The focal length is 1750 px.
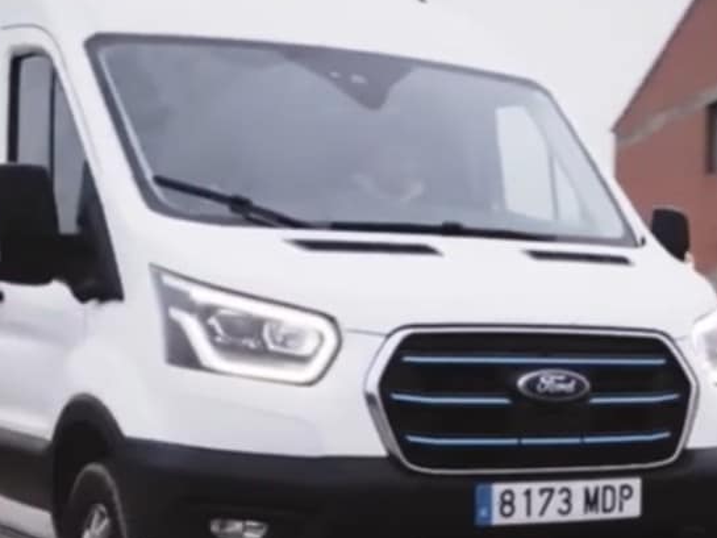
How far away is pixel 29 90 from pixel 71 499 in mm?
1596

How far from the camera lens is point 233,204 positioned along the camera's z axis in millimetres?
5514

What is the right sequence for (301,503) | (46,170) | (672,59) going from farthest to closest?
(672,59), (46,170), (301,503)

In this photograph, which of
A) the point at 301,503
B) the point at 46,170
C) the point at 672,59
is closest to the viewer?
the point at 301,503

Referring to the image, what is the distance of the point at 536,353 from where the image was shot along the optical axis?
5.15 m

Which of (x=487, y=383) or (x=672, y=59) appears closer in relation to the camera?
(x=487, y=383)

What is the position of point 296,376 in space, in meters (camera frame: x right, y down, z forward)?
(-0.17, 0.30, 4.97)

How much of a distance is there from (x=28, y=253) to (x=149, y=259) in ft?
1.83

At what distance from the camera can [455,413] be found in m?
5.05

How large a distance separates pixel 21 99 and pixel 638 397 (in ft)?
8.44

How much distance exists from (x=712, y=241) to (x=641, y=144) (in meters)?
3.86

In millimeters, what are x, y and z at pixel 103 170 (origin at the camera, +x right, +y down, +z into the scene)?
(-793, -307, 5604)

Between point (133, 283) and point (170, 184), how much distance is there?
406 mm

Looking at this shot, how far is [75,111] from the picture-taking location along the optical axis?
19.3ft

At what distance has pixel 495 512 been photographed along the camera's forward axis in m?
5.03

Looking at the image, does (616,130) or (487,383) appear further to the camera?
(616,130)

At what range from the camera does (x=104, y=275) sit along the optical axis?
548 cm

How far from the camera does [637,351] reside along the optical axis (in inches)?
209

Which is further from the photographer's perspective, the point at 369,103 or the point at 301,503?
the point at 369,103

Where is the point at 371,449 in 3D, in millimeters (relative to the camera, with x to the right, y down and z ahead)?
(37, 508, 4946)

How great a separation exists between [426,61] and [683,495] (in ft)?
6.67

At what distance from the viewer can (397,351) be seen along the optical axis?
16.4 ft

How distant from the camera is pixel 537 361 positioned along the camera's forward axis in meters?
5.15
